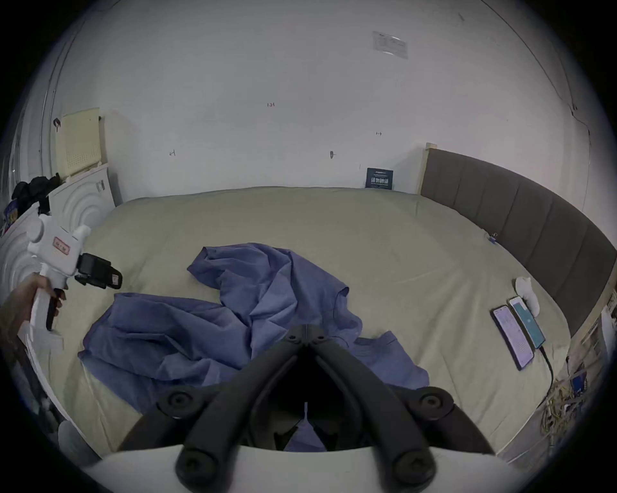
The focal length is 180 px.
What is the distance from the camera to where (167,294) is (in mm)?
283

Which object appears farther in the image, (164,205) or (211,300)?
(164,205)

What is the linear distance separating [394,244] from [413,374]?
0.356 metres

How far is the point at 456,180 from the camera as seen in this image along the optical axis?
0.654m

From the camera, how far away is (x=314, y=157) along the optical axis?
37.14 inches

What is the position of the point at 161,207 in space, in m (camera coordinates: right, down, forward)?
(-0.760, -0.203, 0.731)

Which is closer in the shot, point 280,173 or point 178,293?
point 178,293

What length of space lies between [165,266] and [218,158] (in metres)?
0.800

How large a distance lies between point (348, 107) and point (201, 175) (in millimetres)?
940

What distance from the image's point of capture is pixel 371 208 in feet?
2.297

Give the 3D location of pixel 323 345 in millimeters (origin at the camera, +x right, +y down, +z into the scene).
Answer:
(7, 49, 82)

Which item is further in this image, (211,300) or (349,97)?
(349,97)

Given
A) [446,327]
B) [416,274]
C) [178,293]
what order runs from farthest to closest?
[416,274] > [178,293] > [446,327]

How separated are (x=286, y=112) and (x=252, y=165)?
351 mm

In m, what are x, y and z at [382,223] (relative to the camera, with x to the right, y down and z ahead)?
(0.247, -0.077, 0.573)

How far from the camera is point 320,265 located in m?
0.386

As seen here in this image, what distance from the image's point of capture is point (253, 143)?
87.9 cm

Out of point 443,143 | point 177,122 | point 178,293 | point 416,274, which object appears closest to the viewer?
point 178,293

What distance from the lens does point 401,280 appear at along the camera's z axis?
347mm

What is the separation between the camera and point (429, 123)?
0.815 m

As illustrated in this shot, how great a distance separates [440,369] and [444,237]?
44.5cm

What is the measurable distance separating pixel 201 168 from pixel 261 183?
0.393m

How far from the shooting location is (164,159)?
84.3cm
